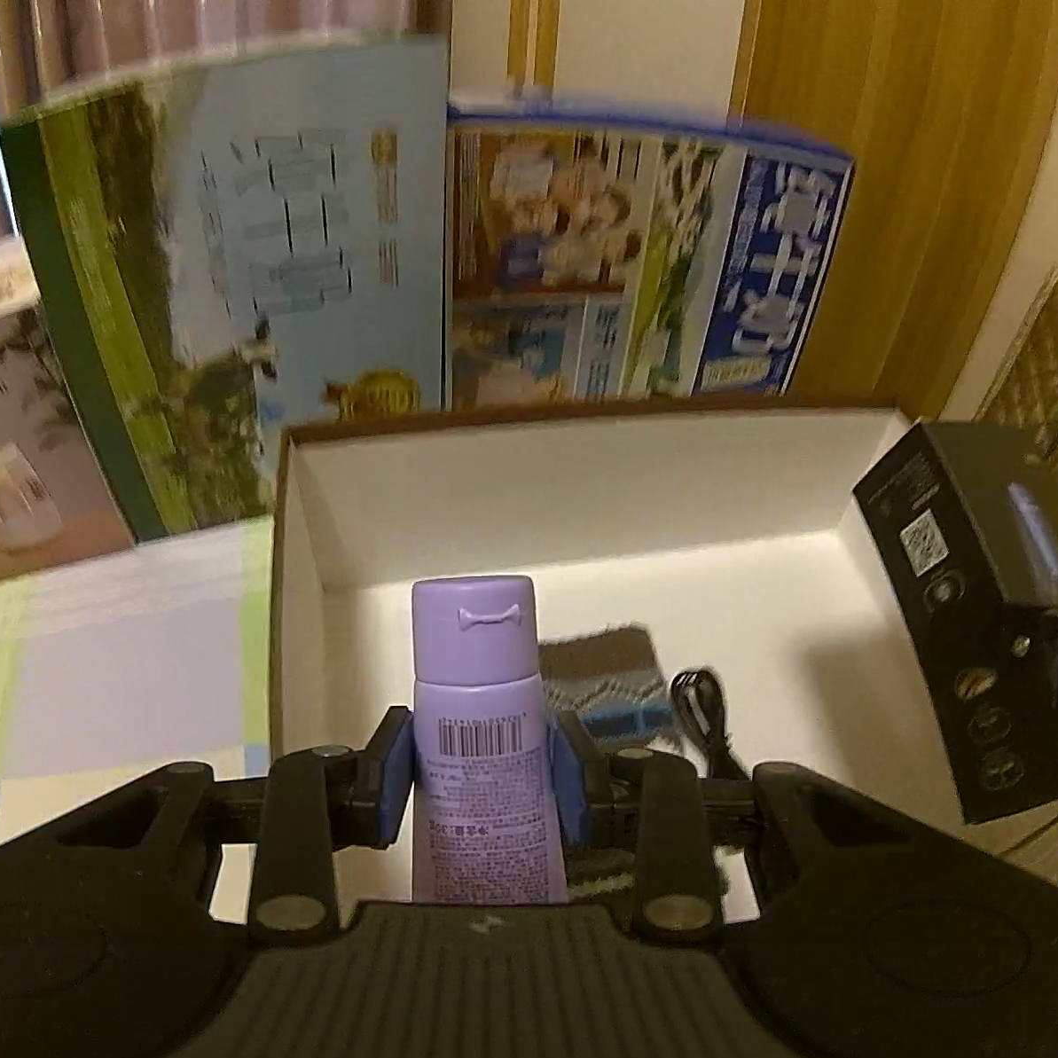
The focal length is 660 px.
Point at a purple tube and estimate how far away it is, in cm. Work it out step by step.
Pixel: (485, 811)
Edges: (415, 740), (546, 740)
Span in the image = 546 - 415 = 131 px
Real span ≈ 2.7 cm
Distance from the camera = focal length * real span / span in the image = 660 * 2.7 / 131 = 13.6 cm
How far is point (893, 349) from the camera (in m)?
0.640
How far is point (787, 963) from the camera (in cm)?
4.9
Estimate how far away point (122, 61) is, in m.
0.742
